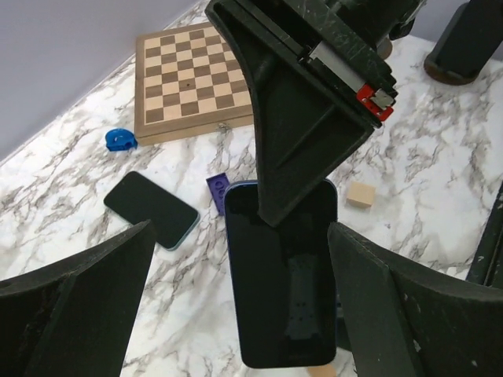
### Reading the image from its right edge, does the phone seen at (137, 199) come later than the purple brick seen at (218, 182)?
Yes.

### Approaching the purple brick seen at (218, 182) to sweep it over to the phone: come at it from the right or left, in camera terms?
Right.

